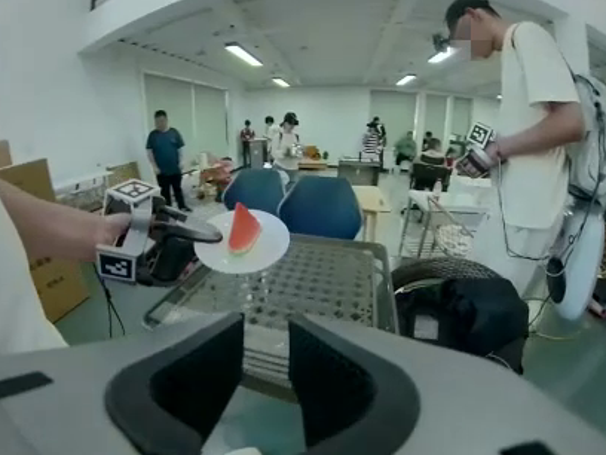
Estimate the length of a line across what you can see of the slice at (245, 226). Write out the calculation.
True size ≈ 6.9 cm
Endpoints: (240, 254), (249, 210)
Apparent size = √((249 − 240)² + (254 − 210)²) = 45 px
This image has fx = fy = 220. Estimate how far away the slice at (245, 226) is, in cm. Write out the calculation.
Distance = focal length × true size ÷ apparent size = 220 × 6.9 ÷ 45 = 33.7 cm
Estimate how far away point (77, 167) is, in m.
2.51
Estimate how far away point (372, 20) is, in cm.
232.8
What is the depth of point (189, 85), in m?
4.62
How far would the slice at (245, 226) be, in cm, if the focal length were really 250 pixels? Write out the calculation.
Distance = focal length × true size ÷ apparent size = 250 × 6.9 ÷ 45 = 38.3 cm
